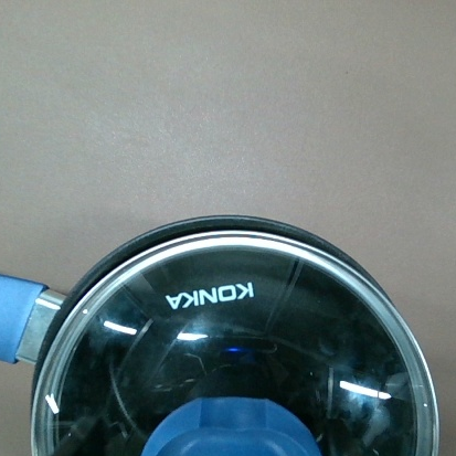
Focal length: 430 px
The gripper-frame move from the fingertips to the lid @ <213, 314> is 0 centimeters to the left, 4 centimeters up and 1 centimeter forward.
